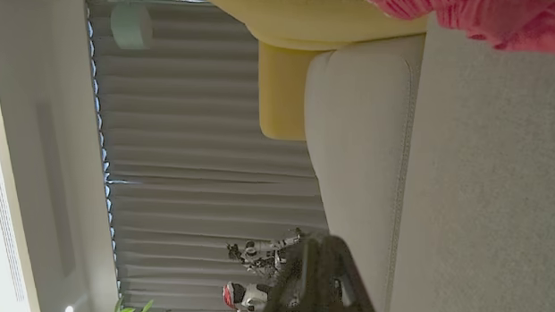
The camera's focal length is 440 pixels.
Along the camera's viewing axis, the point at x=264, y=172 is 13.2 feet out.
The distance from the camera to the point at x=16, y=144 is 11.0 feet.
The distance between the camera and the point at x=341, y=97 comes out to 3.5 feet.
From the viewpoint of this photo, the point at x=179, y=257 is 13.9 feet away.
Out of the point at x=478, y=229 and the point at x=115, y=80, the one further from the camera is the point at x=115, y=80.
The point at x=92, y=270 appears at a camera distance of 14.0 feet.
